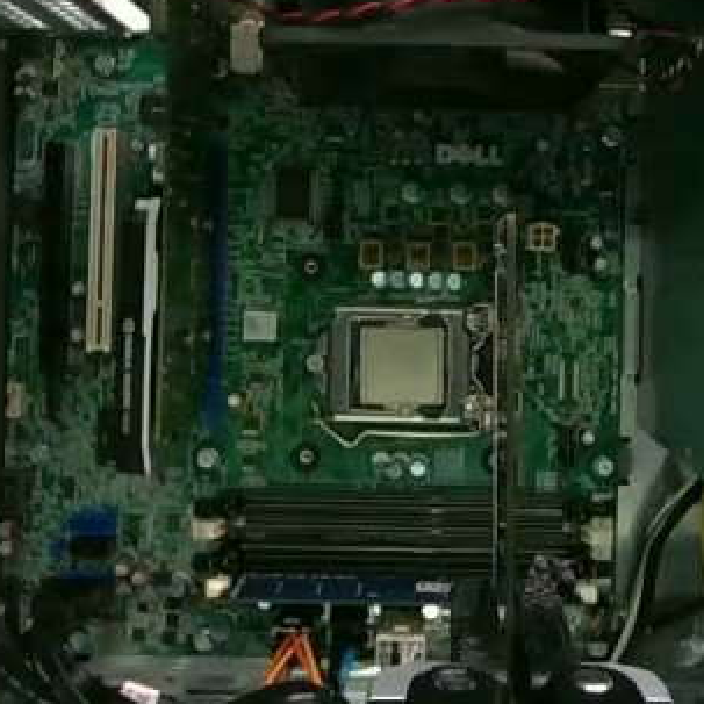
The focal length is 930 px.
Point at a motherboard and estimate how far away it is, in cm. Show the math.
Pixel: (261, 396)
Edges: (10, 341), (620, 363)
Apparent span = sqrt((620 - 10)^2 + (363 - 341)^2) = 610 px
Real span ≈ 24.3 cm
Depth = focal length * real span / apparent span = 930 * 24.3 / 610 = 37.0 cm
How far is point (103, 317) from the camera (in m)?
0.35
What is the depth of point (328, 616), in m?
0.35
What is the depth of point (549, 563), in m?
0.36
